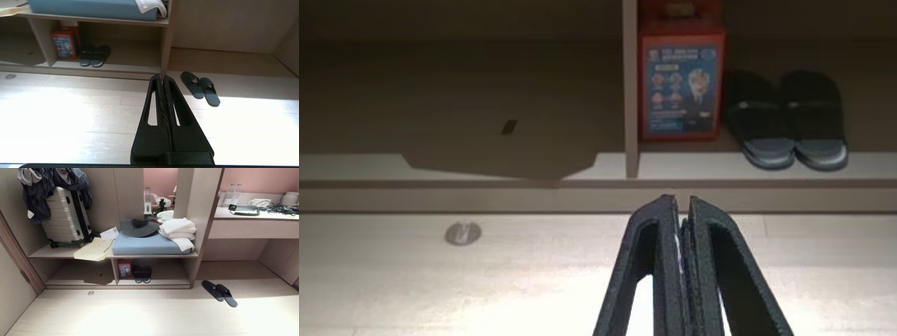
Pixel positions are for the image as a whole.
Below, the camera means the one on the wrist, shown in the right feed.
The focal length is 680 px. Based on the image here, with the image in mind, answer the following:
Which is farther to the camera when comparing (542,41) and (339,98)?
(542,41)

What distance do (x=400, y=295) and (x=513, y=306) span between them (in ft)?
0.578

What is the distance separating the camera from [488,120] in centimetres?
126.1

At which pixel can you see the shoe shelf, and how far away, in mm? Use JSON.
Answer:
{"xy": [891, 165], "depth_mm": 1113}

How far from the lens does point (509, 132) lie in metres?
1.229

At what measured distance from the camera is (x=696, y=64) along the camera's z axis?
110.7 cm

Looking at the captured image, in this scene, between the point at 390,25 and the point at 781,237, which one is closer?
the point at 781,237

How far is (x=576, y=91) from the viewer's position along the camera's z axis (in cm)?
132.2

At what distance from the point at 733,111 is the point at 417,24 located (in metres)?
0.721

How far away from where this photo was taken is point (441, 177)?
1137 millimetres

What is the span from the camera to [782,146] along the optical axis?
3.655 ft

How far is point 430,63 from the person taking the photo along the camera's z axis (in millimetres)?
1430

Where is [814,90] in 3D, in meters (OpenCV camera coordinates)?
(0.391, -0.137, 1.236)

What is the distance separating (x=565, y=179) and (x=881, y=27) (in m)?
0.792

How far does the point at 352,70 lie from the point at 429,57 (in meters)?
0.158

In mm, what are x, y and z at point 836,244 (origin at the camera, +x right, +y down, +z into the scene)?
(385, 121, 1071)

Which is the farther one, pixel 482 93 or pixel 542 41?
pixel 542 41

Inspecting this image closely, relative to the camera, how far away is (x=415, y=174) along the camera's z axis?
115.0cm
